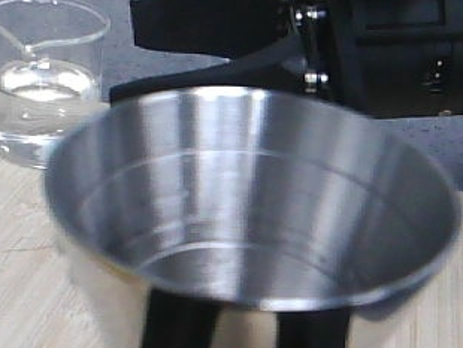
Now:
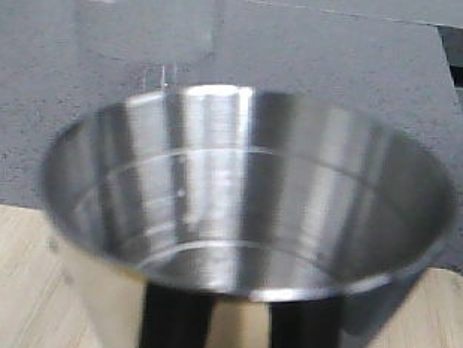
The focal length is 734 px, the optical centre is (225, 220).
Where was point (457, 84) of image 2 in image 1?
out of view
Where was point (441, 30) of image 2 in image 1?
out of view
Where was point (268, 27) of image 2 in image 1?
out of view
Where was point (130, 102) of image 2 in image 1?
moved
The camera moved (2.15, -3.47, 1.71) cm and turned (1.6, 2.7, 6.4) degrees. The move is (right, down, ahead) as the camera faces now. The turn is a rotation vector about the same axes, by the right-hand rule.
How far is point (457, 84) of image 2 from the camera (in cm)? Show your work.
Match in image 1: out of view, so can't triangulate
Estimated depth ≈ 77.7 cm
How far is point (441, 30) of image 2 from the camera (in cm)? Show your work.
Match in image 1: out of view, so can't triangulate
Estimated depth ≈ 73.8 cm
